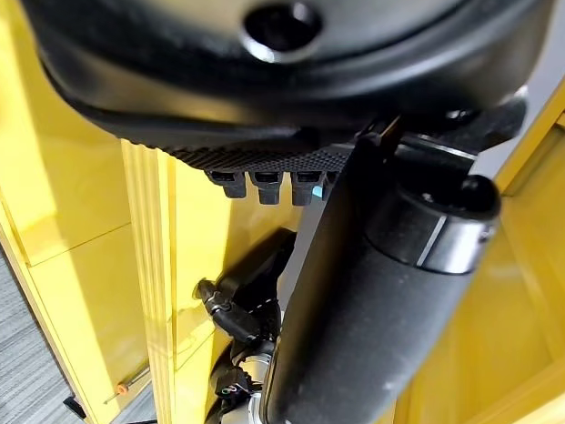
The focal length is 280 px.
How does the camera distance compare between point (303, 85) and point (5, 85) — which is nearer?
point (303, 85)

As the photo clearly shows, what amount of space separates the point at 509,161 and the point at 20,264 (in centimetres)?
89.2

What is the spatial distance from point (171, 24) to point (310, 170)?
0.07 m

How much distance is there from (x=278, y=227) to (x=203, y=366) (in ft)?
0.96

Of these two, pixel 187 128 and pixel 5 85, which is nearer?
pixel 187 128

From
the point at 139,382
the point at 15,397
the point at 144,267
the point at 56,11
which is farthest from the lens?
the point at 139,382

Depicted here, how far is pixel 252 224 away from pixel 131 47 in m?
0.42

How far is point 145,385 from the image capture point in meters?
1.04

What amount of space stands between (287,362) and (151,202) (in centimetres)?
26.2

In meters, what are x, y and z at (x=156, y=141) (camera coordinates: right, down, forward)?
(-0.031, -0.017, 0.071)

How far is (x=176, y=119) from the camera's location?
0.06 metres

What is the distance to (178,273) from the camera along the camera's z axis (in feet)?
1.17

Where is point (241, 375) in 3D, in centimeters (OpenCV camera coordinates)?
(-4.9, 19.5, 32.6)

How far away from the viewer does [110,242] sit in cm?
65.2

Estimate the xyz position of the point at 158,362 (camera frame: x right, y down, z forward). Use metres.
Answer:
(-0.198, 0.242, 0.445)

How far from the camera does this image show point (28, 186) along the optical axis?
0.47 metres

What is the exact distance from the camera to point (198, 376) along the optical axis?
51.5cm

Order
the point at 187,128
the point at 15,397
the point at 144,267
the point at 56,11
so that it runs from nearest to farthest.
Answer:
the point at 56,11 → the point at 187,128 → the point at 144,267 → the point at 15,397

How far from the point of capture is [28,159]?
0.45 m

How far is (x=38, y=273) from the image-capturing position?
541 mm

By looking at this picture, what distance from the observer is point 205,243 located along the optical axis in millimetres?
376

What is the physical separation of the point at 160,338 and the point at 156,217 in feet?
0.70

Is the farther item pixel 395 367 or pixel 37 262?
pixel 37 262
